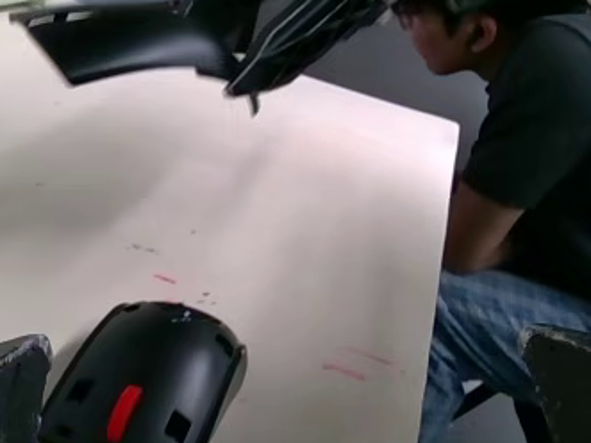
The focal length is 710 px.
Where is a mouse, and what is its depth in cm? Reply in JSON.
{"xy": [140, 401], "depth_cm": 23.1}
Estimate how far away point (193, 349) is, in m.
0.257
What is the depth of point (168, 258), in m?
0.360
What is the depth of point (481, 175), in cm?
91.0
